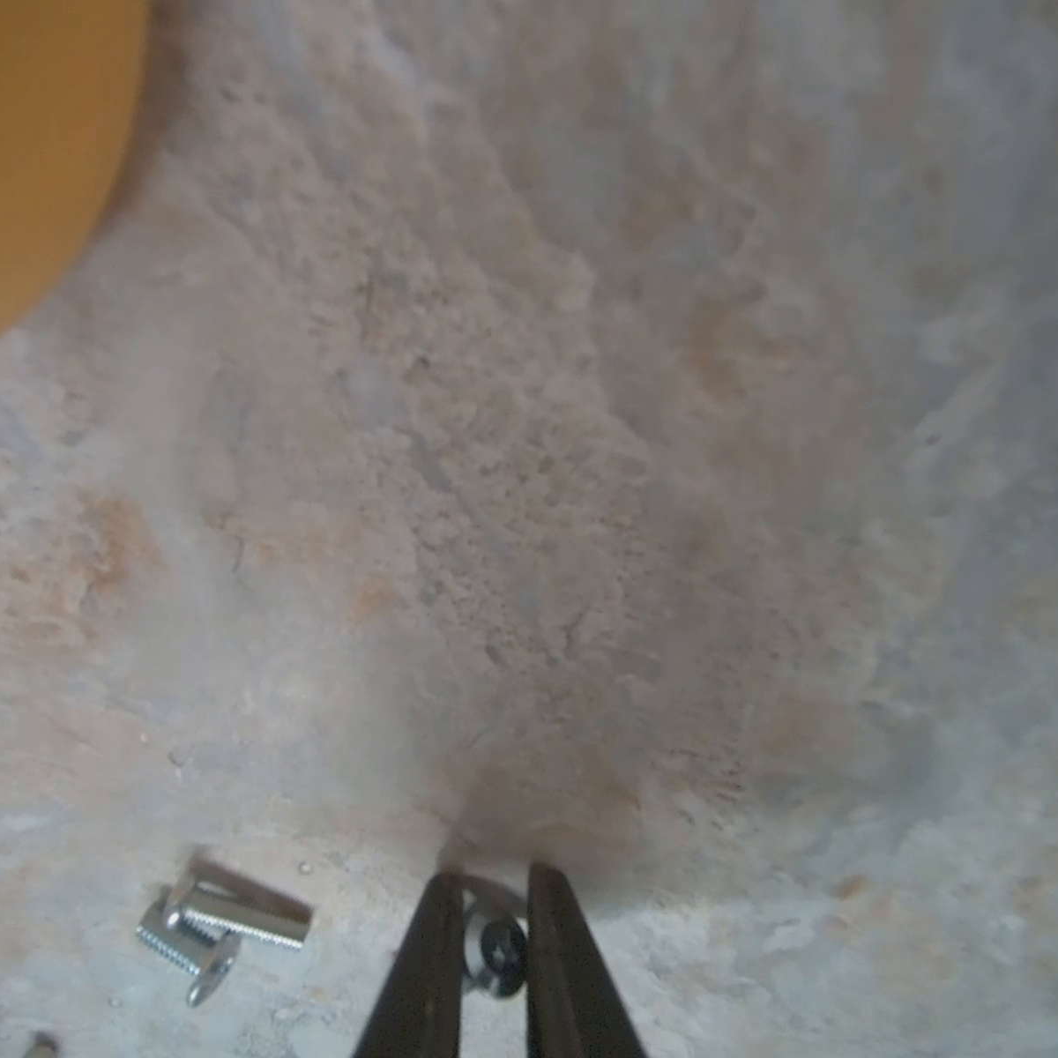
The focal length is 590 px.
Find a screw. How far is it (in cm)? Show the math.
Pixel: (204, 957)
Endpoints: (137, 933), (225, 976)
Size in pixels = sqrt((225 - 137)^2 + (976 - 933)^2) = 98 px
Real size: about 1.6 cm
Distance = focal length * real size / size in pixels = 590 * 1.6 / 98 = 9.6 cm
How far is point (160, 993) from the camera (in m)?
0.110
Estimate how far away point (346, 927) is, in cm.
10.1
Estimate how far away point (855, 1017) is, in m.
0.102
